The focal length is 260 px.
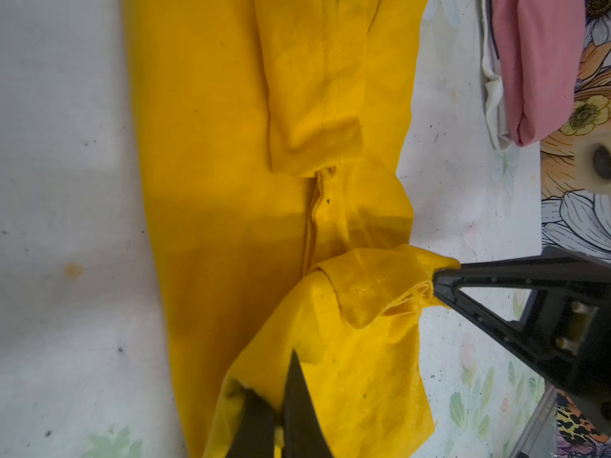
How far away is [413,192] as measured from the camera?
0.821 ft

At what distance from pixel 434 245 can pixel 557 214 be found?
1.495 feet

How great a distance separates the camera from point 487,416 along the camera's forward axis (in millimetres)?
377

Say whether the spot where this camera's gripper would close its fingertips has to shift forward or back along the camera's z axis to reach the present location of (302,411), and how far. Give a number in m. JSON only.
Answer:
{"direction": "back", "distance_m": 0.027}

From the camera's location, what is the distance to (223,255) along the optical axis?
123 mm

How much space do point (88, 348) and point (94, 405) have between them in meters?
0.024

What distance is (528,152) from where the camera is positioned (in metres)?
0.453

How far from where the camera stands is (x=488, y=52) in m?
0.331

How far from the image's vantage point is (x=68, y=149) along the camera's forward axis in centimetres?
9.3

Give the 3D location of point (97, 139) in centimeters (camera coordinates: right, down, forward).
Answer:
(-8.8, -3.6, 9.9)

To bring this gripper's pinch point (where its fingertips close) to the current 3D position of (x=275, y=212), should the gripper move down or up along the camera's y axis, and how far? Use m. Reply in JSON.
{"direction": "up", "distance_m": 0.057}

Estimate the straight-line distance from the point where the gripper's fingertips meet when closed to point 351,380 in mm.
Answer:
93

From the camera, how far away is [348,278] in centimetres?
13.5

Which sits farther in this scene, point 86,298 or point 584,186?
point 584,186

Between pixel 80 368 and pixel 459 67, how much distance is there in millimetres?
398

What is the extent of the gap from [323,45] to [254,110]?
43mm

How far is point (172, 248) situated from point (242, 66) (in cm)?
9.1

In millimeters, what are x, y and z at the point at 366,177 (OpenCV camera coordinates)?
(40, -34, 182)

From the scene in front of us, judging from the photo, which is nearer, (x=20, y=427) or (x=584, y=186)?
(x=20, y=427)

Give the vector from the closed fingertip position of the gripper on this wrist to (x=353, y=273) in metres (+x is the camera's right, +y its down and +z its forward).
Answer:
(0.035, -0.026, 0.044)

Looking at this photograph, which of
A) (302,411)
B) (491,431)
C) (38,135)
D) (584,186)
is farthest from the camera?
(584,186)

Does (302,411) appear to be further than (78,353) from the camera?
No

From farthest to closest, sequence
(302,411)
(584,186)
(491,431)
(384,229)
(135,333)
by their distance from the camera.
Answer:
(584,186)
(491,431)
(384,229)
(135,333)
(302,411)

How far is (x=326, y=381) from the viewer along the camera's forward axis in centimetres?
15.7

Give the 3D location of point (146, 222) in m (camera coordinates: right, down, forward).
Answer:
(-0.071, -0.003, 0.107)

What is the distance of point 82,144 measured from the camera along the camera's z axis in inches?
3.78

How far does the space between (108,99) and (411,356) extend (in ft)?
0.749
